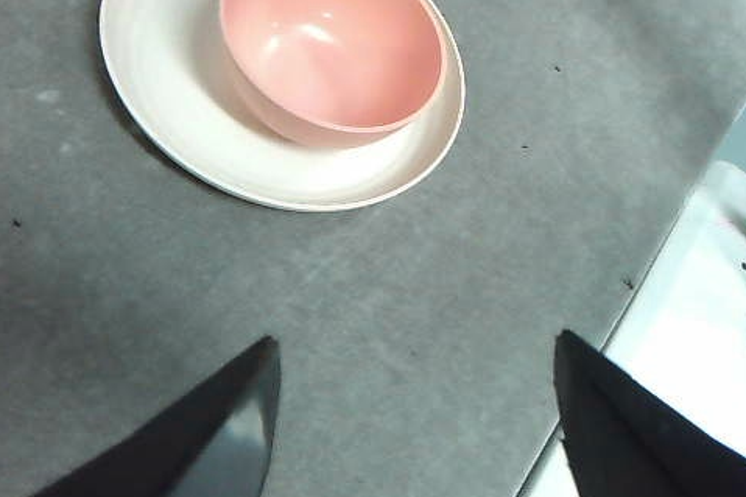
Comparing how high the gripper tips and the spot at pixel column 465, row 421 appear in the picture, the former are higher.
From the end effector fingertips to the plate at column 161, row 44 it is 30.8cm.
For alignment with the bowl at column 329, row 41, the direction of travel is left.
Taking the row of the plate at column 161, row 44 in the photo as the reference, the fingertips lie below it.
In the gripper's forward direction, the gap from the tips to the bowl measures 32.0cm.
